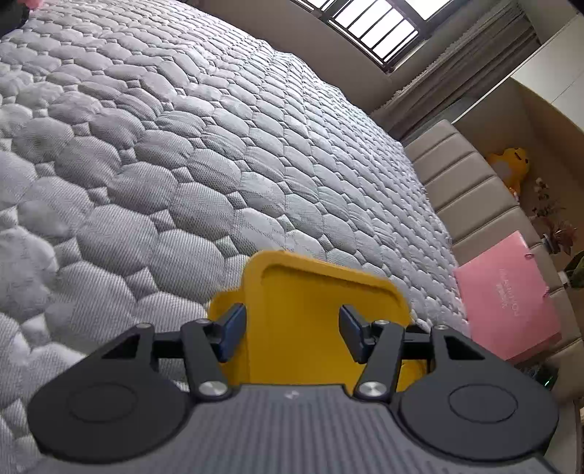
The range from the camera to pixel [510, 342] is 48.5 centimetres.
Weighing the yellow plush toy at pixel [509, 164] against pixel [196, 216] for camera distance, the nearer is pixel [196, 216].
Taking depth into account, the pink flat box at pixel [507, 295] and pixel [83, 91] are 97.1 centimetres apart.
